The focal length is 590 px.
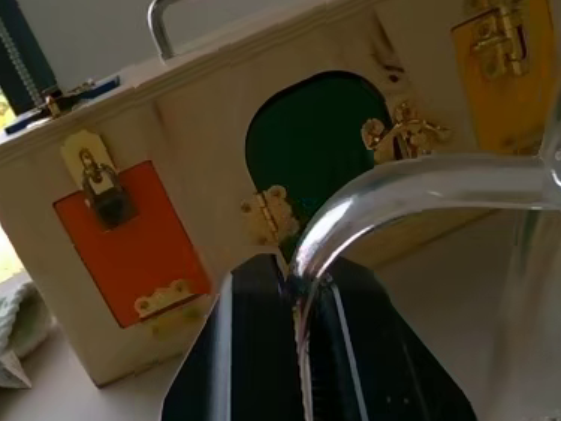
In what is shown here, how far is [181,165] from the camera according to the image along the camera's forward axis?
0.852ft

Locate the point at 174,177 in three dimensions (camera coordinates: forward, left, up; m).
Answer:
(0.262, 0.047, 0.014)

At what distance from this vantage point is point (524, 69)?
272 millimetres

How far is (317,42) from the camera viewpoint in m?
0.252

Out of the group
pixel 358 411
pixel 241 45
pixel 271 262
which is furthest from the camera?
pixel 241 45

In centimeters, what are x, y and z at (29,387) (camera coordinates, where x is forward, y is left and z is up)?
(31.4, 13.9, -9.8)

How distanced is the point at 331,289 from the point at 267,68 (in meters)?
0.185

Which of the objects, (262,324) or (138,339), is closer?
(262,324)

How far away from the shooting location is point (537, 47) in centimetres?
27.0

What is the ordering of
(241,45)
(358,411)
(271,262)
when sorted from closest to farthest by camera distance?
(358,411)
(271,262)
(241,45)

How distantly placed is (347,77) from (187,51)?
0.075 meters

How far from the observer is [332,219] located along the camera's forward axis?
0.089 metres

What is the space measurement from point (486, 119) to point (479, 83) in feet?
0.057

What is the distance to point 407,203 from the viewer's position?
89 millimetres

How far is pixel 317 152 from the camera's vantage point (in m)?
0.269

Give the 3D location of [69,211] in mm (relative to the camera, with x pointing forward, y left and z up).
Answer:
(260, 95, -1)

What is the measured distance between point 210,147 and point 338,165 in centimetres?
5.9

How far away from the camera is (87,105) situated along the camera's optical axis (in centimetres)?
24.7

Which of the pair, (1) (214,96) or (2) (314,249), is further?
(1) (214,96)

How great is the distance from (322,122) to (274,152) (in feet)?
0.081

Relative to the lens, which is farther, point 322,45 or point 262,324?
point 322,45

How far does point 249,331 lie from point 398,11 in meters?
0.212

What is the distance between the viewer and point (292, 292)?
0.087 metres
